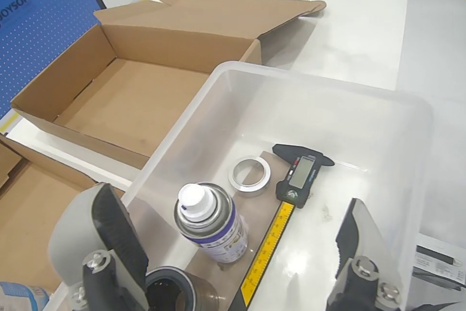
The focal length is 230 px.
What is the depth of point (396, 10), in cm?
39.9
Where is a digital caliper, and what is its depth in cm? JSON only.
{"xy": [282, 222], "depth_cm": 23.7}
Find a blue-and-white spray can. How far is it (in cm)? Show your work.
Location: (213, 224)
Opposite edges: (194, 243), (231, 198)
Span in the image = √((231 - 194)² + (243 - 198)²) = 58 px
Actual span ≈ 4.1 cm
Depth = focal length · actual span / span in the image = 230 · 4.1 / 58 = 16.3 cm
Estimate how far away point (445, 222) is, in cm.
86.3
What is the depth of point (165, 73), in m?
0.40
